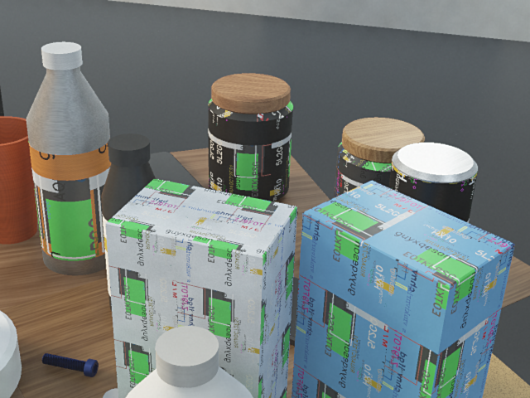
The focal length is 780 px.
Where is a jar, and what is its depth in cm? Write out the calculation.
Pixel: (250, 136)
Opposite edges: (209, 134), (291, 138)
Span in pixels = sqrt((291 - 209)^2 + (138 - 134)^2) = 82 px
True span: about 8.0 cm
Distance = focal length * true span / span in pixels = 780 * 8.0 / 82 = 76.1 cm
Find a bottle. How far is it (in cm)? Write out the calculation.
Pixel: (69, 163)
Opposite edges: (62, 43), (78, 274)
Span in pixels = sqrt((78 - 62)^2 + (274 - 43)^2) = 232 px
True span: about 19.4 cm
Distance = focal length * true span / span in pixels = 780 * 19.4 / 232 = 65.2 cm
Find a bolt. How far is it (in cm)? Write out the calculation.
Pixel: (72, 364)
Opposite edges: (42, 361), (97, 368)
Span in pixels = sqrt((97 - 42)^2 + (368 - 361)^2) = 55 px
True span: about 3.9 cm
Distance = focal length * true span / span in pixels = 780 * 3.9 / 55 = 55.3 cm
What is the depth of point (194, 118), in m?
2.898
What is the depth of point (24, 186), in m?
0.690
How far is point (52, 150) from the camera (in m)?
0.616
